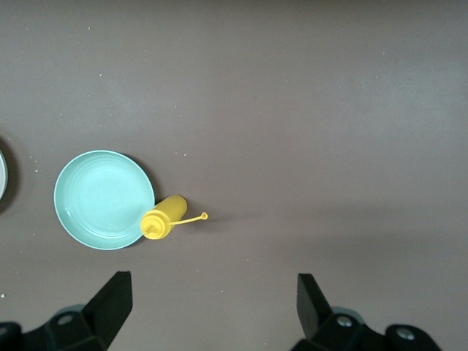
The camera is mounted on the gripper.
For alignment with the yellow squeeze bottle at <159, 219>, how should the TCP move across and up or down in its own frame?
Left: 10.0 centimetres, down: 3.4 centimetres.
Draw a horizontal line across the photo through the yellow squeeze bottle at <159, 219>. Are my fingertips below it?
Yes.
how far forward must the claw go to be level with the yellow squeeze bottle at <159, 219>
25.7 centimetres.
